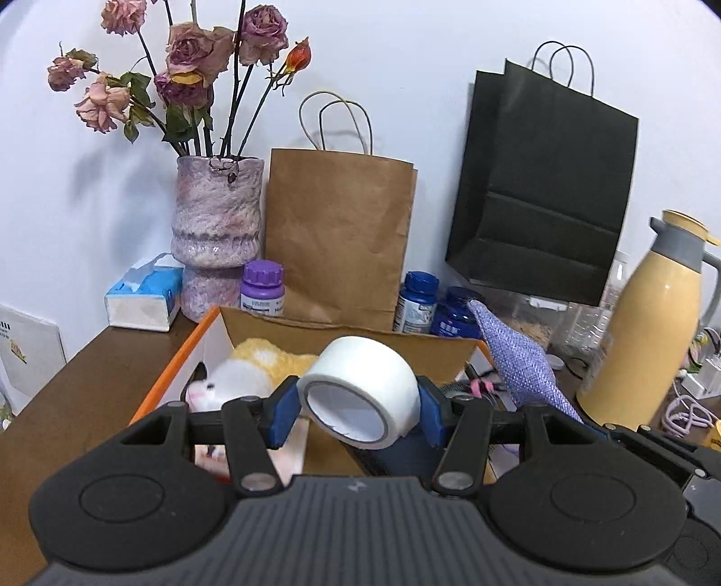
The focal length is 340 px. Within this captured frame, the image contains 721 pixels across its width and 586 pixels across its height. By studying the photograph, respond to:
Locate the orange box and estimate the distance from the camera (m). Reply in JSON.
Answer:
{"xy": [174, 374], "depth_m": 0.247}

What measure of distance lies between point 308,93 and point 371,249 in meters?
0.262

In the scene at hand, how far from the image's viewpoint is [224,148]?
1.181ft

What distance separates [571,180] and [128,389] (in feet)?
2.044

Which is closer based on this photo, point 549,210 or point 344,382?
point 344,382

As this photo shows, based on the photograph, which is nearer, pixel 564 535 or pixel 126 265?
pixel 564 535

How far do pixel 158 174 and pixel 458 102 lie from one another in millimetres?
508

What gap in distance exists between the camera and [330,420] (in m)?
0.145

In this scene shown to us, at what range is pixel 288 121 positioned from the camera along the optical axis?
0.453m

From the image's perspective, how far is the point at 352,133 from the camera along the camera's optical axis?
464mm

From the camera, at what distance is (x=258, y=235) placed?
0.485m

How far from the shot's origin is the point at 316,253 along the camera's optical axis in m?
0.460

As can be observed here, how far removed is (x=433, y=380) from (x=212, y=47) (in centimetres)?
46.6

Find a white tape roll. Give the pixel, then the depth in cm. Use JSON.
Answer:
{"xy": [361, 391], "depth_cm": 12.1}

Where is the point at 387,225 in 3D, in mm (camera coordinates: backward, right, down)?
(-450, 39, -103)

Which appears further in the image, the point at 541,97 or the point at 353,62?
the point at 353,62

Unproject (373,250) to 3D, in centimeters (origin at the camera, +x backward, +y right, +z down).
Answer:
(-45.6, 2.0, -6.9)

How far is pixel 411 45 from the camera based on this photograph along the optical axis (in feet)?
1.331

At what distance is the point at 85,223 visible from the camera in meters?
0.494
